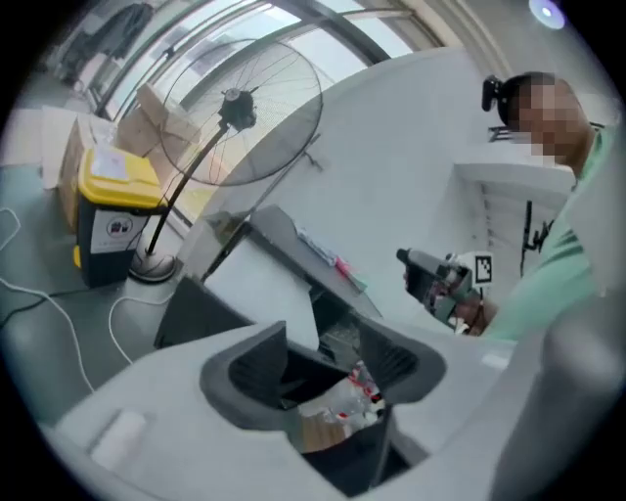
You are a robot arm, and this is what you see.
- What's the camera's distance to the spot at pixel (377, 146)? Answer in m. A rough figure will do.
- 0.91 metres from the camera.
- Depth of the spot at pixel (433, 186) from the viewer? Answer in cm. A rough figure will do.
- The spot at pixel (433, 186) sits about 111 centimetres away.
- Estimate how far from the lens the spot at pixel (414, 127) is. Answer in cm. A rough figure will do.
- Around 89 centimetres.
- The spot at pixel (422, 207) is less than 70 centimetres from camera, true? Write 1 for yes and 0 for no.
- 0
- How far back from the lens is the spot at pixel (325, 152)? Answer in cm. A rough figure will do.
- The camera is 88 centimetres from the spot at pixel (325, 152).
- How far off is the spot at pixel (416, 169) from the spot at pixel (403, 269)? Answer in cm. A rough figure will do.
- It comes to 94 centimetres.
